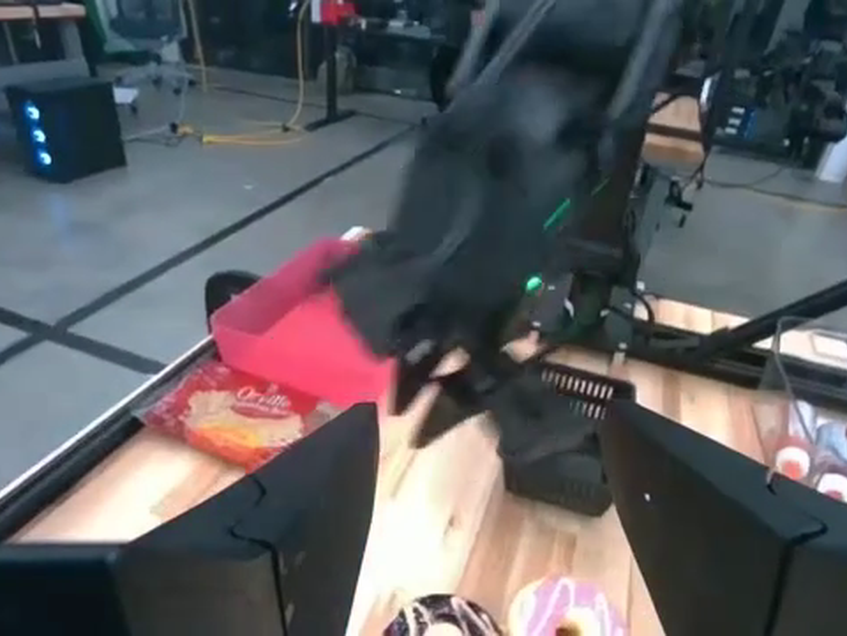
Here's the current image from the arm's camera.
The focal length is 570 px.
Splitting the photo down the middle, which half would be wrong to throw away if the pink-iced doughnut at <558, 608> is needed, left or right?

right

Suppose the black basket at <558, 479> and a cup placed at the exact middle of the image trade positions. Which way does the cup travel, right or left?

right

